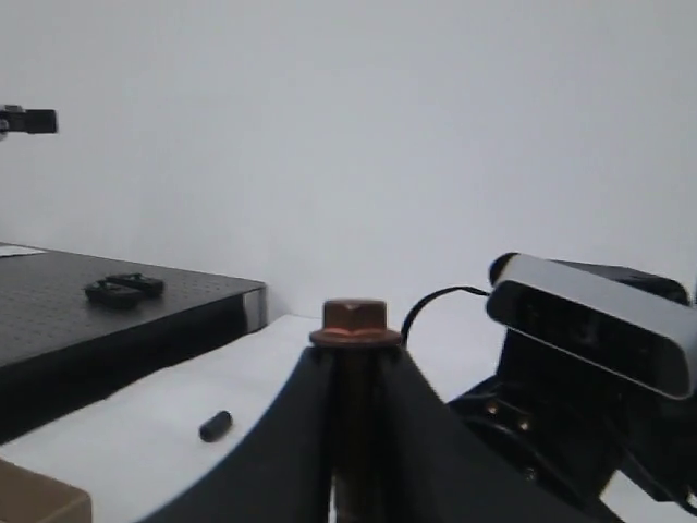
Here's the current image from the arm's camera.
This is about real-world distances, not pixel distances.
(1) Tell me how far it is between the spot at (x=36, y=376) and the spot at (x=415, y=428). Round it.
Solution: 61 cm.
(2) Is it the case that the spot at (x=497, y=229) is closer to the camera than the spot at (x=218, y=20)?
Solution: Yes.
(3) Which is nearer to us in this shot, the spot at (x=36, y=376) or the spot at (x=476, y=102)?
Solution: The spot at (x=36, y=376).
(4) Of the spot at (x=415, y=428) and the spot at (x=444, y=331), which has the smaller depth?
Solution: The spot at (x=415, y=428).
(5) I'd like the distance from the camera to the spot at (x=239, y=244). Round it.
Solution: 96 cm.
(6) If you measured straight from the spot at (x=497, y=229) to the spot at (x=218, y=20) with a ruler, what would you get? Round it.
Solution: 56 cm.
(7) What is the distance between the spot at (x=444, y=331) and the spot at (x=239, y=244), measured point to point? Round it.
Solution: 39 cm.
